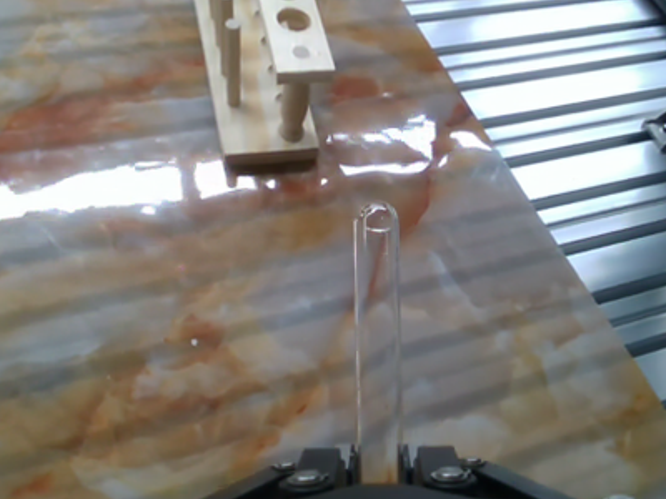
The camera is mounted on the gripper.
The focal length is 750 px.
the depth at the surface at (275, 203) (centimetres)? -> 49.1 centimetres
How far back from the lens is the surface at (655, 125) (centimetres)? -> 57.1 centimetres
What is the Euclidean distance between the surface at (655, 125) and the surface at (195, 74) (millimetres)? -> 351 millimetres
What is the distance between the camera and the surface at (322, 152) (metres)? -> 0.521 metres
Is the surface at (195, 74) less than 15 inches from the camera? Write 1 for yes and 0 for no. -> 0
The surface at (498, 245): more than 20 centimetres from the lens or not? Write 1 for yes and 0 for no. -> 1
